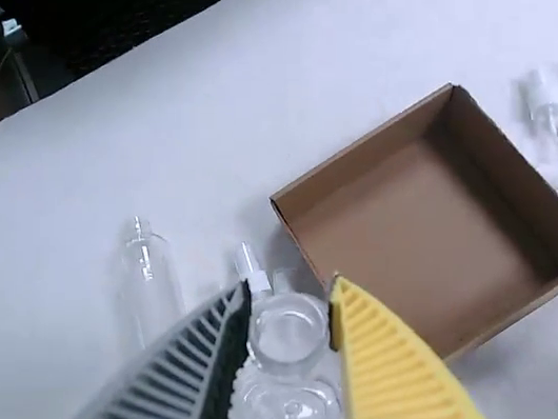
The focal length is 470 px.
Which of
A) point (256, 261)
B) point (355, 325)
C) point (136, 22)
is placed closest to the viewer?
point (355, 325)

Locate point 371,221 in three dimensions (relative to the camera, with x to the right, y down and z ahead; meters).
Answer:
(0.072, 0.010, 0.370)

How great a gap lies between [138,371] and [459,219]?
316mm

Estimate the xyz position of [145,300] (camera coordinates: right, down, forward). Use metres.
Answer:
(-0.106, 0.073, 0.379)

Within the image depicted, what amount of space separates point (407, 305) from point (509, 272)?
3.04 inches

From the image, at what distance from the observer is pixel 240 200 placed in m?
0.398

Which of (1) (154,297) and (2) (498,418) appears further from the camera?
(1) (154,297)

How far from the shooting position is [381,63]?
1.391ft

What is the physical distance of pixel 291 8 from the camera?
1.501 ft

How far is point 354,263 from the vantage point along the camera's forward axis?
1.183 ft

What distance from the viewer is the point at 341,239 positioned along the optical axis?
36.8 cm

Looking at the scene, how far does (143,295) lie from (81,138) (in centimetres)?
16.4

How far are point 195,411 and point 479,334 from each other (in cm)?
25.9

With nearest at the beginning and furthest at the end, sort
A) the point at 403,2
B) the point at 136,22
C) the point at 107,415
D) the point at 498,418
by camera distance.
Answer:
the point at 107,415 → the point at 498,418 → the point at 403,2 → the point at 136,22

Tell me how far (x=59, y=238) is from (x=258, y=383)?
21.1 centimetres

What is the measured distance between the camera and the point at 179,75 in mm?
450

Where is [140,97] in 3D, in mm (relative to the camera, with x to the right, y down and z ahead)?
(-130, -105, 448)

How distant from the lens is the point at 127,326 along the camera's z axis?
0.373 metres

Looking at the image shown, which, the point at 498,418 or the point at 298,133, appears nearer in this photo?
the point at 498,418

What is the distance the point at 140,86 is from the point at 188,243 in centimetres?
16.6

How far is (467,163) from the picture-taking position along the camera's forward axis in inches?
14.76

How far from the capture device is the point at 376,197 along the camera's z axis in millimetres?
376

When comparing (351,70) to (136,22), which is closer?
(351,70)
